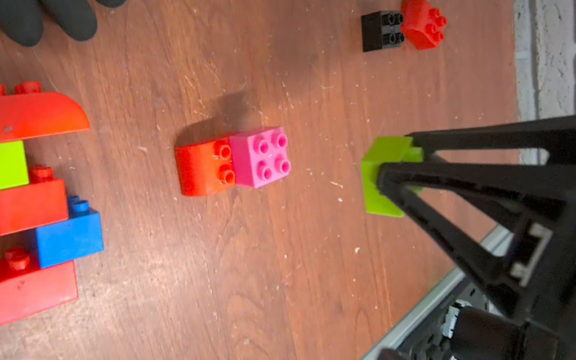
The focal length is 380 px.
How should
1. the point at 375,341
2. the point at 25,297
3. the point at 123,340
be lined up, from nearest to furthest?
the point at 25,297 < the point at 123,340 < the point at 375,341

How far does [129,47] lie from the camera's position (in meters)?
0.21

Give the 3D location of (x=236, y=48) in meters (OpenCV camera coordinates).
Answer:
(-0.038, -0.091, 0.272)

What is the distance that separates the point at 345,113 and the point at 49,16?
0.27 metres

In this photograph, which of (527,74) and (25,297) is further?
(527,74)

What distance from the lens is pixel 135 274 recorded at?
0.23 meters

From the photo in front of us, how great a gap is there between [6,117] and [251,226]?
0.635 feet

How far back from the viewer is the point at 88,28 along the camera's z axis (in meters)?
0.17

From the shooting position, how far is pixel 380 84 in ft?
1.35

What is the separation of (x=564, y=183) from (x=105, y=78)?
0.22 metres

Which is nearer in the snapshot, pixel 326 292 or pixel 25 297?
pixel 25 297

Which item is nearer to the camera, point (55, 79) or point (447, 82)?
point (55, 79)

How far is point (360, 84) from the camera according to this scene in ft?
1.26

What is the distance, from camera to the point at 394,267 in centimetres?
46.1

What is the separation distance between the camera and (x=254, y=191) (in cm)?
29.9

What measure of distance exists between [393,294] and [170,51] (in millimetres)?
352

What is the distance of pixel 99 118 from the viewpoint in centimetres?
20.1

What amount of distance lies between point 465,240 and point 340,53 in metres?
0.20

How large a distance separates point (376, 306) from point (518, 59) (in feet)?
1.61

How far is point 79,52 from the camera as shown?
7.41 inches

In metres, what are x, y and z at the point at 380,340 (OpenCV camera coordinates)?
(0.091, 0.158, 0.461)

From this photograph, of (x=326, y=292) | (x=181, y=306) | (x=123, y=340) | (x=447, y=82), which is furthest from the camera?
(x=447, y=82)

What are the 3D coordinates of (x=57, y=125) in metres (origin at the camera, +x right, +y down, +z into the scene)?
(-0.107, -0.023, 0.157)
